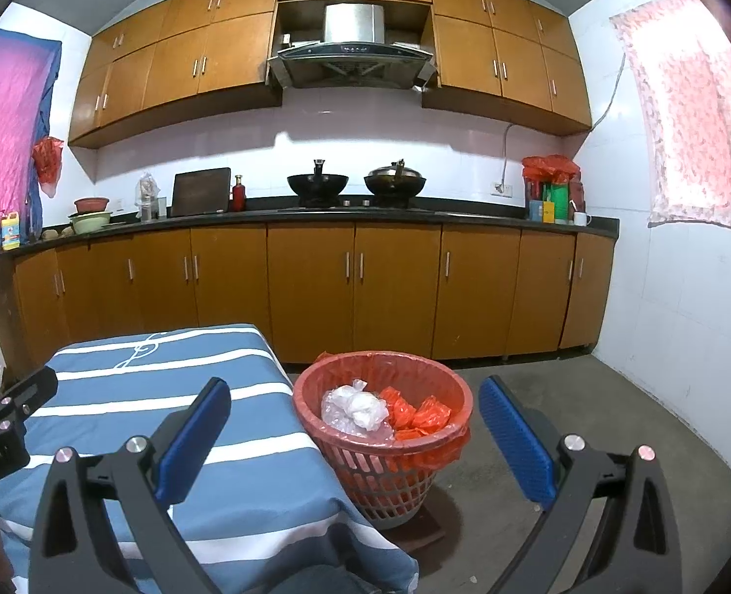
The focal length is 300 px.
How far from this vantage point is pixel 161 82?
1.130 metres

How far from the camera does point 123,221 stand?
1661mm

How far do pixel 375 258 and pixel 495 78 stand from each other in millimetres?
1280

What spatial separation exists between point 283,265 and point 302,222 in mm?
206

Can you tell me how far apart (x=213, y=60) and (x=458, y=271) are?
1755mm

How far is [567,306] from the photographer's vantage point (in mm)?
1401

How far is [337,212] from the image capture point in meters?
1.221

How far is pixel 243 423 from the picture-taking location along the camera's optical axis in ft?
1.161

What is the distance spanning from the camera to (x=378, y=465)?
34.4cm

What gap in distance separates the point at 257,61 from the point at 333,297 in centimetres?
133.8

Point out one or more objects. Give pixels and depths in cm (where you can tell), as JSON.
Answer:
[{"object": "red basket", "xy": [382, 448], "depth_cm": 32.4}, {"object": "clear plastic wad", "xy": [354, 409]}, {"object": "table", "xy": [127, 418], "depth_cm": 30.9}, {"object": "white tiled wall", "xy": [676, 320]}]

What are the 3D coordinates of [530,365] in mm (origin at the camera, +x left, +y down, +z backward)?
(-920, 378, -1473)

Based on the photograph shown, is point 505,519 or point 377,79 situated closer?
point 505,519

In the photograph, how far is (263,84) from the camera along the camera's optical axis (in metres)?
1.234

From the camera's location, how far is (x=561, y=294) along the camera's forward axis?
1.381 metres

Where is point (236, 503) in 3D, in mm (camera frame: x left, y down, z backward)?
(126, 205, -227)

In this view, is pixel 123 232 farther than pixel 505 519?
Yes

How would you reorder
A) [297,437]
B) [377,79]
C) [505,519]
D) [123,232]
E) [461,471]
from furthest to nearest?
[377,79] → [123,232] → [461,471] → [505,519] → [297,437]
